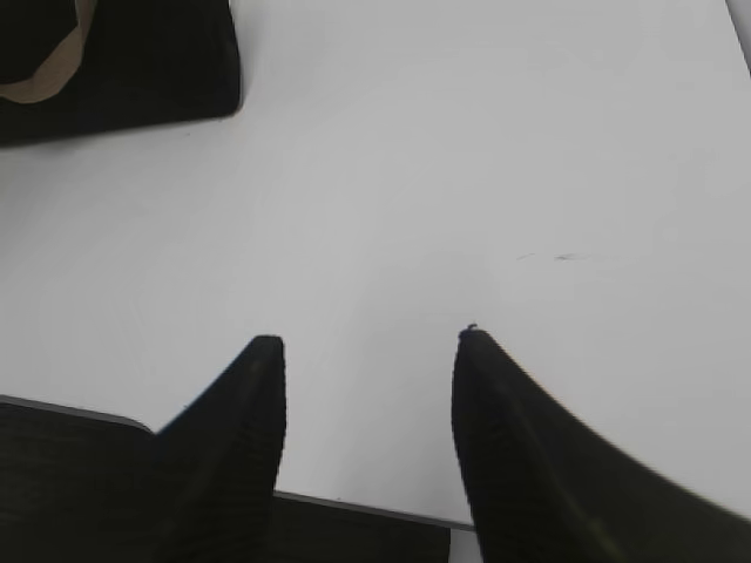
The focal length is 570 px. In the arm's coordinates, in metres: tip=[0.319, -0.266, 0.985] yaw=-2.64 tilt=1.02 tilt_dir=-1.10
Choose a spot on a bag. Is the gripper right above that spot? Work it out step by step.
Bag: pixel (129, 59)
Going straight down, the gripper lands at: (347, 537)
Offset right in the picture ~ -0.142 m
Offset up in the picture ~ 0.271 m
Picture right, in the arm's axes = (cos(yaw), sin(yaw)) = (cos(-2.64), sin(-2.64)) = (-0.877, -0.481)
Picture up, in the arm's axes = (-sin(yaw), cos(yaw)) = (0.481, -0.877)
Move = offset right * picture right + offset up * picture up = -0.142 * (-0.877, -0.481) + 0.271 * (0.481, -0.877) = (0.255, -0.169) m
New position = tip + move = (0.319, -0.266) + (0.255, -0.169) = (0.574, -0.435) m
Length of the move = sqrt(0.255**2 + (-0.169)**2) = 0.306 m
Lined up (within 0.02 m)? 0.306 >= 0.02, so no
